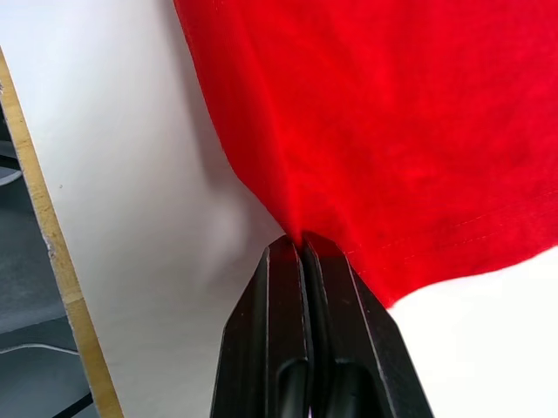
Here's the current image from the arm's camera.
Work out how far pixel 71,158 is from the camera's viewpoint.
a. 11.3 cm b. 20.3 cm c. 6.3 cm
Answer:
a.
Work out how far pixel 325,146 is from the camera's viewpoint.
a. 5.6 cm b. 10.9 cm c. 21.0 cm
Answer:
b.
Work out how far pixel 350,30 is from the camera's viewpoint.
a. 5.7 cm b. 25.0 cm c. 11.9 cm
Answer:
c.
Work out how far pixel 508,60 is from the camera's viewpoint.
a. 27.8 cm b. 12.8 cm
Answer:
b.
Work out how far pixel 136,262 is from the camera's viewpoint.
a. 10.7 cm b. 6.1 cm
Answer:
a.
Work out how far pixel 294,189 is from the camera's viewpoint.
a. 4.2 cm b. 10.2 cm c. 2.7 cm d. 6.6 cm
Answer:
b.
